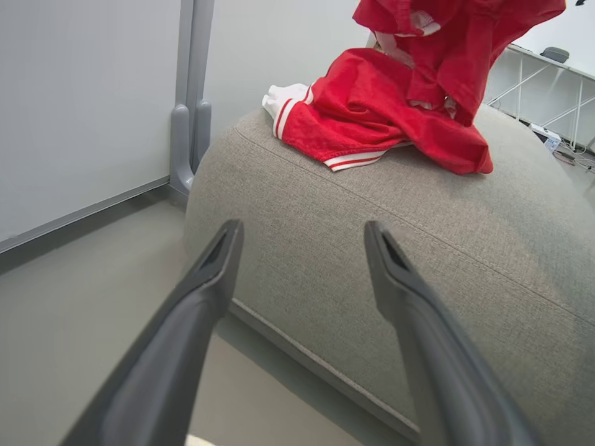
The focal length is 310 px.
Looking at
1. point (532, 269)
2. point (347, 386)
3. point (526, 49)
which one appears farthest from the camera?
point (526, 49)

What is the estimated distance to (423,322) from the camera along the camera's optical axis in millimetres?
70

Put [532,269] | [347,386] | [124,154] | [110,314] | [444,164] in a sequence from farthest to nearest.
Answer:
[124,154]
[110,314]
[347,386]
[444,164]
[532,269]

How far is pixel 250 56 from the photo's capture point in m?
0.71

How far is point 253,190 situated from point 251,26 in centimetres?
50.8

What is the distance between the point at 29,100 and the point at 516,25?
1.858 ft

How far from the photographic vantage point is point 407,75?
0.34m

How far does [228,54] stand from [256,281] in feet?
1.70

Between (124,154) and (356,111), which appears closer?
(356,111)

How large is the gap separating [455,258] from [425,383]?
25.6cm

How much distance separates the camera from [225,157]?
1.189 feet

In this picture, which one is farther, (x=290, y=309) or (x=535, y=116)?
(x=535, y=116)

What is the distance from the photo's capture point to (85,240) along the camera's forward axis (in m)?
0.56

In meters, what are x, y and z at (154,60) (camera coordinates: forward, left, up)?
(0.498, 0.241, 0.275)

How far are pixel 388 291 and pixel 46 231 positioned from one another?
23.28 inches

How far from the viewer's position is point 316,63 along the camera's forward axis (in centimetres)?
100.0

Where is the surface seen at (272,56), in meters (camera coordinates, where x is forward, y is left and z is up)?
(0.780, 0.062, 0.437)

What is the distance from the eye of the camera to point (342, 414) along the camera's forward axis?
45.7 centimetres

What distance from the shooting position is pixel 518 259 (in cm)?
28.5

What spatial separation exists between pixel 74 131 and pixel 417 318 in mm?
543

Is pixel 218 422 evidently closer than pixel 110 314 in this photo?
Yes

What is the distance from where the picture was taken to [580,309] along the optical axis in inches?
10.54

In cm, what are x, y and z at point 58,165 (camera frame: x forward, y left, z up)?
(44.9, 36.2, 8.7)
